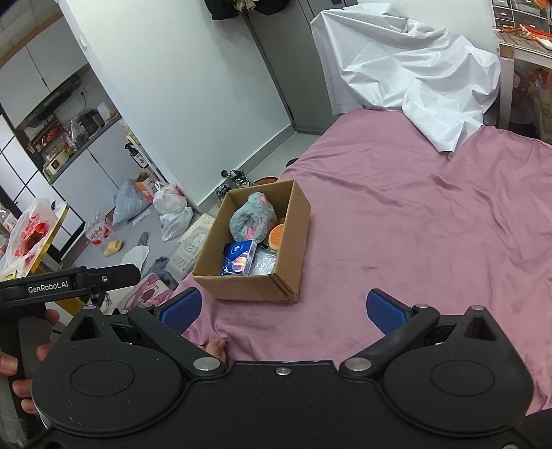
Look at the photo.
What is the true 3D distance from the spot at column 445, row 328 to the spot at column 279, row 86, in cm? Number only.
Answer: 178.4
what is distance of the spot at column 348, row 337 to the camera
(Unit: cm) Number only.
Answer: 32.3
Camera-to-spot at column 157, row 385 range, in cm? Number only.
Answer: 4.5
Check whether the spot at column 445, row 328 lies at a greater depth than the spot at column 279, row 86. (Y/N)
Answer: N
